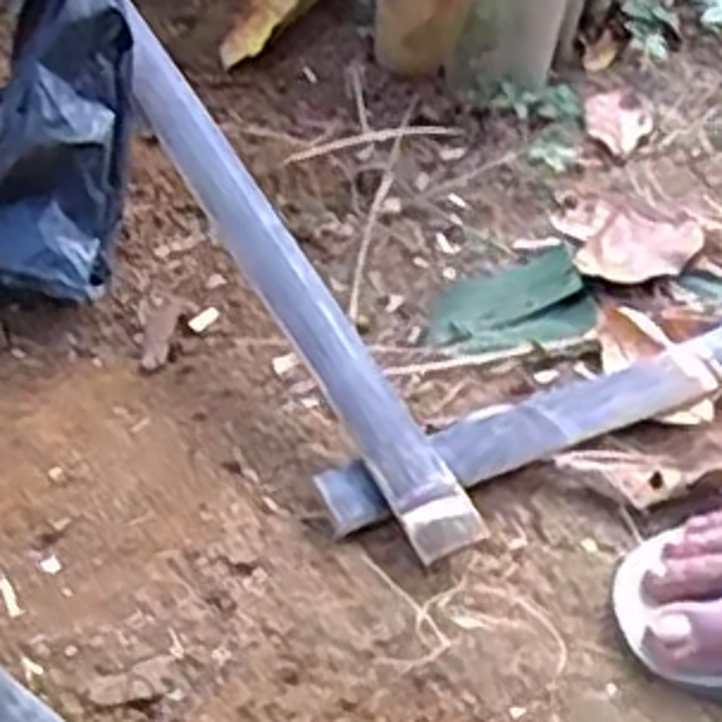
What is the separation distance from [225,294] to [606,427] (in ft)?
0.77

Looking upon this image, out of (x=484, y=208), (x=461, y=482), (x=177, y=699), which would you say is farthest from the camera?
(x=484, y=208)

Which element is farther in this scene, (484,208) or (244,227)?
(484,208)

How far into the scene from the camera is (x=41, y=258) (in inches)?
28.01

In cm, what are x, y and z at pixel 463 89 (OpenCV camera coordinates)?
(7.2, -19.1, 95.4)

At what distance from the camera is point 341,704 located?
0.58 m

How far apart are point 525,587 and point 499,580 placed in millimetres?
13

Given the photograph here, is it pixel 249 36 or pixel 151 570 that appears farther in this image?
pixel 249 36

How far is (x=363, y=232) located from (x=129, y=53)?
192mm

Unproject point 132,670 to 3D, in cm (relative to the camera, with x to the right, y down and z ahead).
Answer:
(-10.0, 13.6, 58.1)

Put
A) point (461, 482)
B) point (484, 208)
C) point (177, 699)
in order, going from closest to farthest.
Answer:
1. point (177, 699)
2. point (461, 482)
3. point (484, 208)

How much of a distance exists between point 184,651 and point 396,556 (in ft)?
0.38

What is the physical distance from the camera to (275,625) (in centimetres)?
61.0

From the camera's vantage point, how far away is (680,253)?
0.85 metres

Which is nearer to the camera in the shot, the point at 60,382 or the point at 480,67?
the point at 60,382

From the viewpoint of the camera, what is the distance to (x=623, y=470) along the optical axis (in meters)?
0.70

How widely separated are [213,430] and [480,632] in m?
0.17

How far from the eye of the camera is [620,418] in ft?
2.37

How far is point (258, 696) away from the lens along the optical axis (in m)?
0.58

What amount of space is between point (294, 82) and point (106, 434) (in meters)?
0.36

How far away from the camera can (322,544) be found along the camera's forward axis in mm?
648

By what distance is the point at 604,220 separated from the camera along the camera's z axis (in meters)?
0.88

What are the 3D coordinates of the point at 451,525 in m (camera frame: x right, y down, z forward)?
(0.043, 0.078, 0.641)
